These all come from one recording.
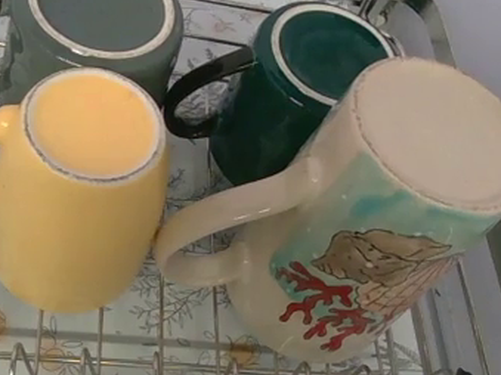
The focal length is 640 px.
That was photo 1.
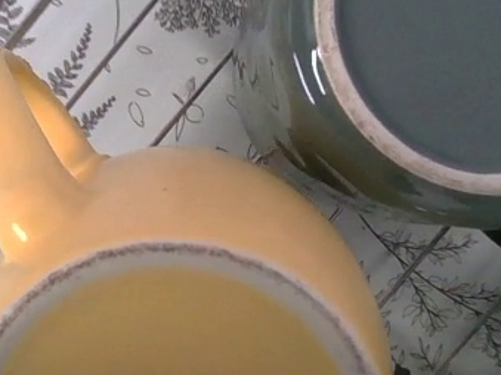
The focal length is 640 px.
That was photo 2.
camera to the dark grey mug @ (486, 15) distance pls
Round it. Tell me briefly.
It's 12 cm away.
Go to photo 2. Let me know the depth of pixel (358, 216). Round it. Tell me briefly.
The camera is 24 cm from pixel (358, 216).
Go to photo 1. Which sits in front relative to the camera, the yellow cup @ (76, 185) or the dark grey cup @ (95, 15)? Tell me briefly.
The yellow cup sits closer.
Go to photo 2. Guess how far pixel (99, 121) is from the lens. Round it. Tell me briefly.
It's about 23 cm away.
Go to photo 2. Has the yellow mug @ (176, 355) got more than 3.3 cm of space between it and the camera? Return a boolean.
true
